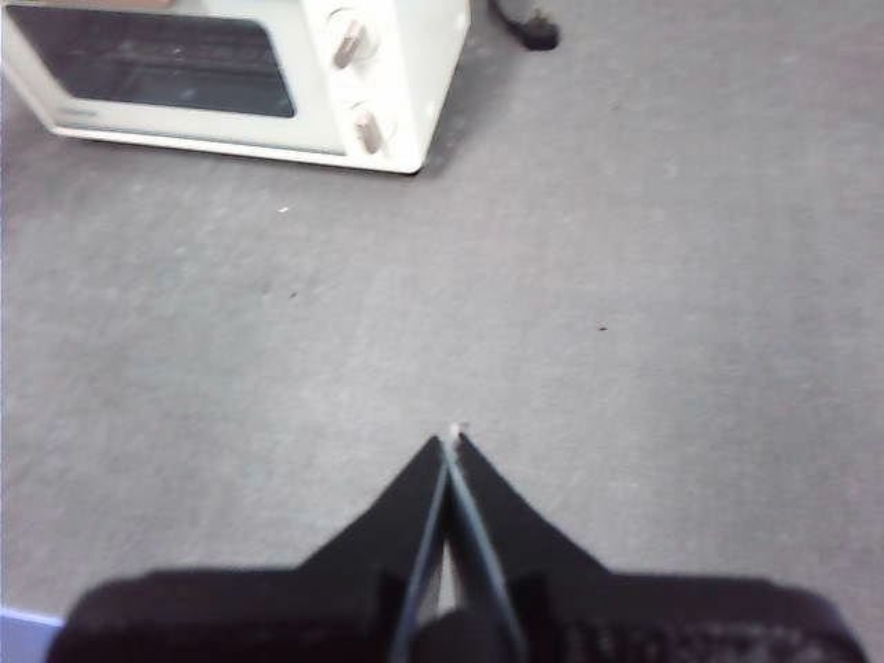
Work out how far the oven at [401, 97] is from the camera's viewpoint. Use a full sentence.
The camera is separated from the oven by 0.463 m.
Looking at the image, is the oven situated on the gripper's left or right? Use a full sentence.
To grasp the oven, the jaws have to slide left.
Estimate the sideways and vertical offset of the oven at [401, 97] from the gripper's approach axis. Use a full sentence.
The alignment correction needed for the oven at [401, 97] in the gripper's frame is 0.037 m to the left and 0.066 m up.
